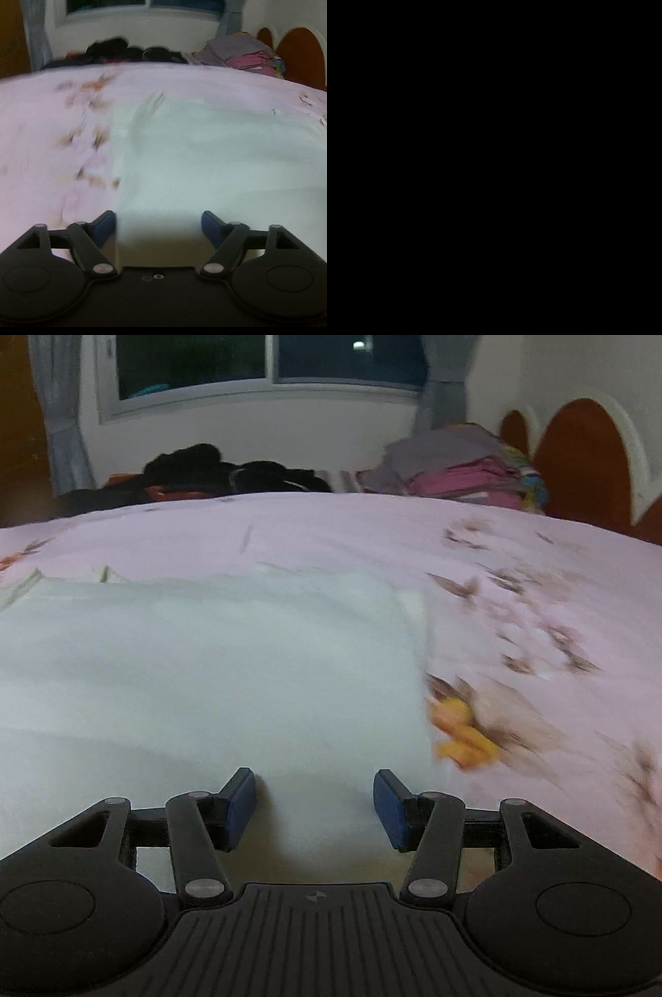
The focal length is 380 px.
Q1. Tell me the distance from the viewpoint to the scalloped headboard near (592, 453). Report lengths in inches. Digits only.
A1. 36.3

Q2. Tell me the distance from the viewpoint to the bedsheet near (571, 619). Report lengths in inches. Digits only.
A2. 11.5

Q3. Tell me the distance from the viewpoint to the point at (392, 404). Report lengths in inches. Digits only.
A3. 60.6

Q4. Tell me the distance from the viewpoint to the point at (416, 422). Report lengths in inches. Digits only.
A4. 62.4

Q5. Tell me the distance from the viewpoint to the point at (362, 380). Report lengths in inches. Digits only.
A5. 58.5

